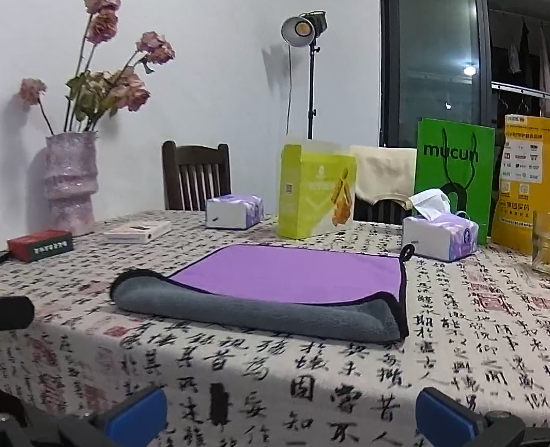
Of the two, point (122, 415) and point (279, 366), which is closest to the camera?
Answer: Point (122, 415)
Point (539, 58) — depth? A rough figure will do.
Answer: 266 cm
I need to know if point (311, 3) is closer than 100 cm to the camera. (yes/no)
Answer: No
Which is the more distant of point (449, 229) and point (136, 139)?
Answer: Point (136, 139)
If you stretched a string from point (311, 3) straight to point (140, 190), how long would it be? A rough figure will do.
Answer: 173 cm
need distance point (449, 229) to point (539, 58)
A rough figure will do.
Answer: 335 cm
